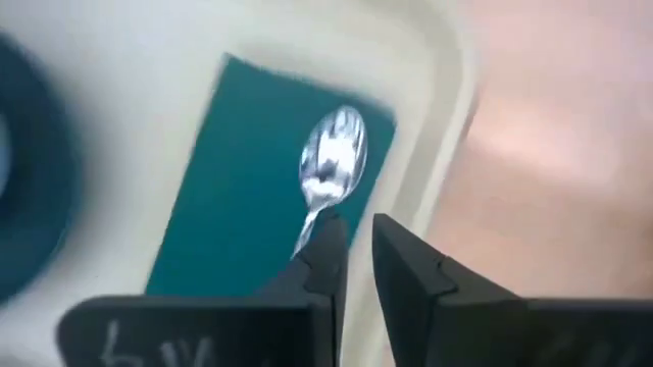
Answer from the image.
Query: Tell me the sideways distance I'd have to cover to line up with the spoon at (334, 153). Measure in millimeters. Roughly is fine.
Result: 4 to the left
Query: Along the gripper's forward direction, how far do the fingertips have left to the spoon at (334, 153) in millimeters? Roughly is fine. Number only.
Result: 113
